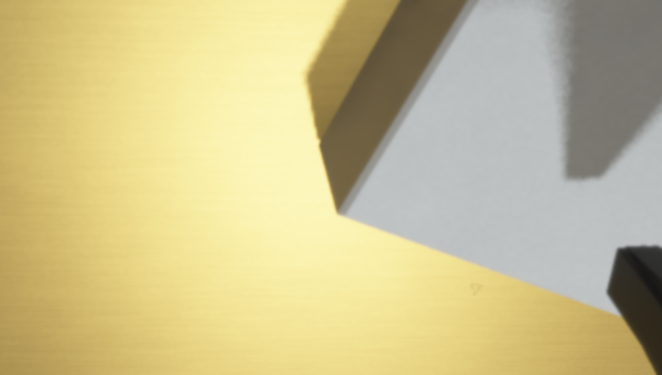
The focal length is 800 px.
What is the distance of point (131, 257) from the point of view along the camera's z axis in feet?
0.428

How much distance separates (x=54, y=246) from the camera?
0.127 m

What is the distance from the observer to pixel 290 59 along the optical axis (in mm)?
116

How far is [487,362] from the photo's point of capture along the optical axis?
0.156 m

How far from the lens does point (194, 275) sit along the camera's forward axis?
5.29 inches

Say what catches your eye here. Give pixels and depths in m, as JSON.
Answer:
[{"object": "box", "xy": [644, 60], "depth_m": 0.100}]

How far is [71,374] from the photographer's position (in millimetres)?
143

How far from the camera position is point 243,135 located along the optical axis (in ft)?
0.398
